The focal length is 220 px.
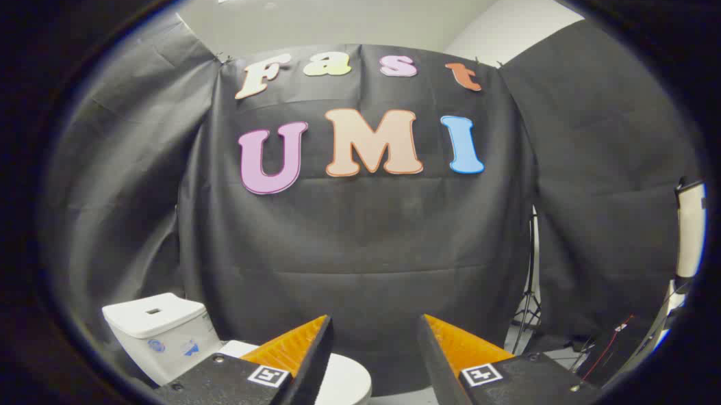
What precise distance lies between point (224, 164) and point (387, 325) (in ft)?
3.309

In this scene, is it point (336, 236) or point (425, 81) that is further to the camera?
point (425, 81)

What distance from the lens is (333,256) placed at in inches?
28.92

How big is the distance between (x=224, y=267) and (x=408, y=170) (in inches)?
33.22

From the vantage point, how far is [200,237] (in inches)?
27.65

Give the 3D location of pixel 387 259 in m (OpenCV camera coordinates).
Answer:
(0.089, 0.223, 0.727)

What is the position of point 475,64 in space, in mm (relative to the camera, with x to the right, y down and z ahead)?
(681, -1038, 977)

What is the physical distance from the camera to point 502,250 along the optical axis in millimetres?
749

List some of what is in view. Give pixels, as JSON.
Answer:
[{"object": "toilet", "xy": [350, 385]}]

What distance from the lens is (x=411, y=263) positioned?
72.1cm

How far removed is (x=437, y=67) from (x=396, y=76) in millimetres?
287

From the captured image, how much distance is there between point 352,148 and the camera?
0.831m

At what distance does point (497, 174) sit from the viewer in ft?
2.598

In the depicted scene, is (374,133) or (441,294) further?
(374,133)

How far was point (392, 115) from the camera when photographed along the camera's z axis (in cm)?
85.0

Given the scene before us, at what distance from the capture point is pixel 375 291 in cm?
69.6

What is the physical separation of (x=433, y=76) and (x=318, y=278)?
1180mm

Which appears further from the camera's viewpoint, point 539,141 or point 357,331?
point 539,141
